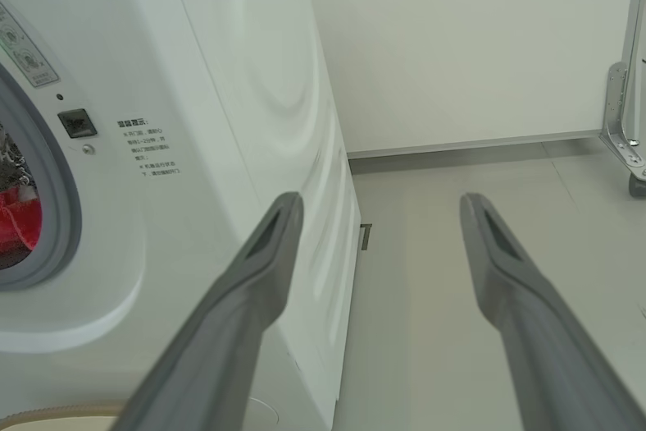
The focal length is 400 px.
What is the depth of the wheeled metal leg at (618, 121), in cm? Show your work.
Physical size ≈ 26.3 cm
Endpoints: (607, 80), (641, 197)
Size in the image = √((641 − 607)² + (197 − 80)²) = 122 px
Distance = focal length × physical size ÷ size in the image = 400 × 26.3 ÷ 122 = 86.2 cm
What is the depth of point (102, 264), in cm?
38.5
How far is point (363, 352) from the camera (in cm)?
64.9
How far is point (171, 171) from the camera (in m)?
0.295
